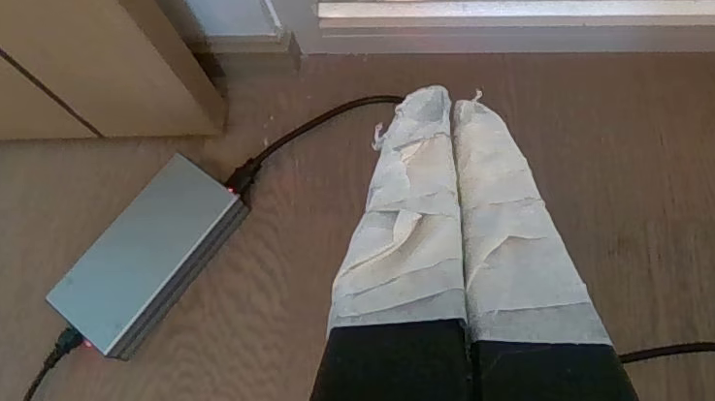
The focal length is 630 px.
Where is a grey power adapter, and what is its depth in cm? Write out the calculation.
Pixel: (114, 295)
Endpoints: (82, 333), (211, 178)
Apparent span = √((211 - 82)² + (333 - 178)²) = 202 px
Actual span ≈ 20.5 cm
Distance = focal length · actual span / apparent span = 630 · 20.5 / 202 = 63.9 cm
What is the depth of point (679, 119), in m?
0.760
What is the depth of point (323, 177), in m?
0.759
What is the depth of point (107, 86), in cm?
65.7
